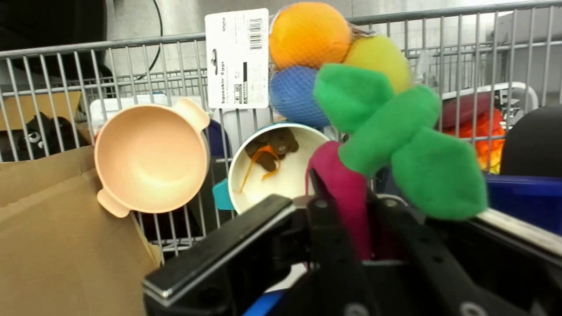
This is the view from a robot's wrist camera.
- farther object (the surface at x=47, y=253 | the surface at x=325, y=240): The surface at x=47, y=253.
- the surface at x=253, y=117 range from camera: 0.361 metres.
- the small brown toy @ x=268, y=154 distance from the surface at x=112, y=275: 0.213 metres.
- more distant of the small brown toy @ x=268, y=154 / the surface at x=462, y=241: The small brown toy @ x=268, y=154.
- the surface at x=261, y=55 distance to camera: 0.336 metres.
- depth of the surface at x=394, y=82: 0.319 metres.
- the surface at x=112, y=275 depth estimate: 0.347 metres.
